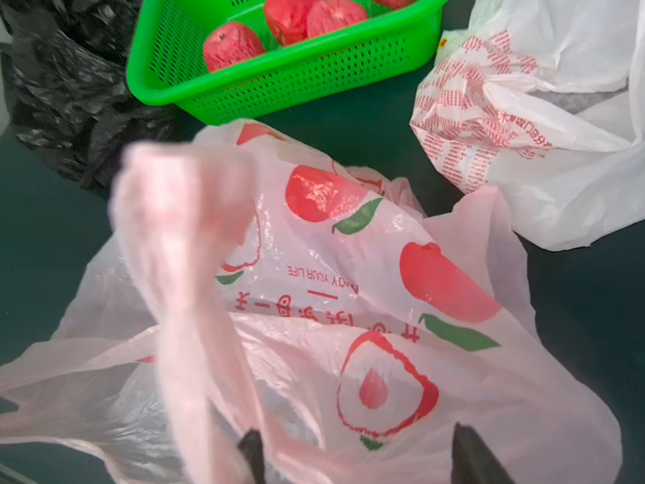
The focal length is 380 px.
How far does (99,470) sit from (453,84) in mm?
460

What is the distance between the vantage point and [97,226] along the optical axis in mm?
493

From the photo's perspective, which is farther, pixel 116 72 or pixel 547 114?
pixel 116 72

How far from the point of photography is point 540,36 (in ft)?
0.961

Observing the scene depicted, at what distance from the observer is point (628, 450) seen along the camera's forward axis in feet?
0.792

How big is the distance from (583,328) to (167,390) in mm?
297

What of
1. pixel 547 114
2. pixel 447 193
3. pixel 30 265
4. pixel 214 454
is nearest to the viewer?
pixel 214 454

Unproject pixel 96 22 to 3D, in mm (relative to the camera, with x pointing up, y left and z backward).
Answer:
(245, 268, -463)

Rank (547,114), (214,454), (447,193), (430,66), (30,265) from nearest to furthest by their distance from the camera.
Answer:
(214,454) → (547,114) → (447,193) → (430,66) → (30,265)

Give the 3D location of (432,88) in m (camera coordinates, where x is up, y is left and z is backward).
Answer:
(0.127, -0.098, -0.328)

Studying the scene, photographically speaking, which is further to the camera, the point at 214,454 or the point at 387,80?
the point at 387,80

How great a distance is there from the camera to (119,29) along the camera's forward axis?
18.66 inches

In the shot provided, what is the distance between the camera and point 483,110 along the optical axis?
29.9 centimetres

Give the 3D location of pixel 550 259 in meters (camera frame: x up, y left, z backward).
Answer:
(-0.013, -0.188, -0.300)

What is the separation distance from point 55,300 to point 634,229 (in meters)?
0.603

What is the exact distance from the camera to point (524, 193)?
0.278 metres

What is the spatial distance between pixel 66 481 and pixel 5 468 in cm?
8.2

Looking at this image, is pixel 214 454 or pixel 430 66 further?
pixel 430 66

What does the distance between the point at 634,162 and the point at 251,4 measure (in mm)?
520

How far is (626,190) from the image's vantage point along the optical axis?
0.864ft

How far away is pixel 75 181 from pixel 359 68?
39.9cm

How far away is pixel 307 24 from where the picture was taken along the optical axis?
41.9 centimetres

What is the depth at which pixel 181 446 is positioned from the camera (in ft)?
0.284
